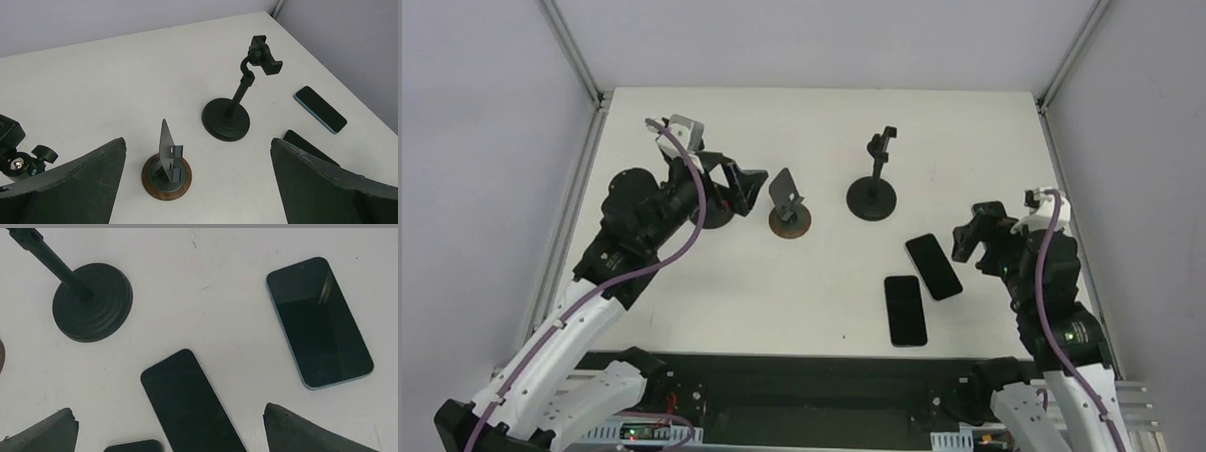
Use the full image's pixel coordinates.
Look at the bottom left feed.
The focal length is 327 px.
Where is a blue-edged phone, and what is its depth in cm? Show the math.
Location: (319, 322)
Opposite edges: (286, 335), (350, 311)
Size in pixels = √((350 − 286)² + (335 − 311)²) = 68 px
Real size ≈ 6.8 cm
Distance from the camera = focal length × real size / size in pixels = 327 × 6.8 / 68 = 32.7 cm
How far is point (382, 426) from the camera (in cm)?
30.8
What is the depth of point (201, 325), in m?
0.39
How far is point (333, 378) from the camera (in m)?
0.33
